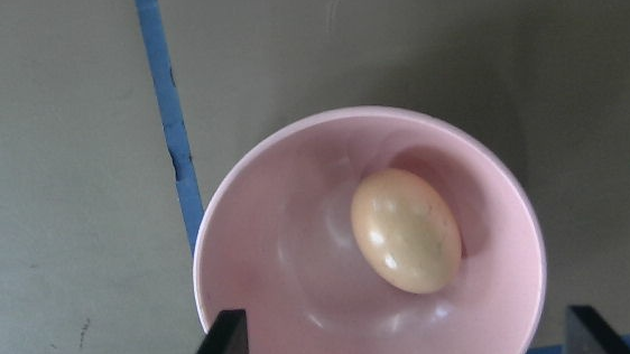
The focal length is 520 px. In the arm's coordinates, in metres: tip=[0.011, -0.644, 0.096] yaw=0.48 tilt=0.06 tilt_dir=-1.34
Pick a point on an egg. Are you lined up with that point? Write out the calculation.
Egg: at (406, 231)
Where the gripper would land: (393, 252)
Gap right in the image: about 0.005 m
Gap up in the image: about 0.009 m
Image right, in the arm's axes = (cos(yaw), sin(yaw)) = (cos(0.48), sin(0.48)) = (0.887, 0.462)
Image up, in the arm's axes = (-sin(yaw), cos(yaw)) = (-0.462, 0.887)
Move = gap right * image right + gap up * image up = 0.005 * (0.887, 0.462) + 0.009 * (-0.462, 0.887) = (0.000, 0.010) m
Goal = tip + move = (0.011, -0.644) + (0.000, 0.010) = (0.011, -0.634) m
Length of the move = sqrt(0.000^2 + 0.010^2) = 0.010 m
Lined up (within 0.02 m)? 0.010 < 0.02, so yes
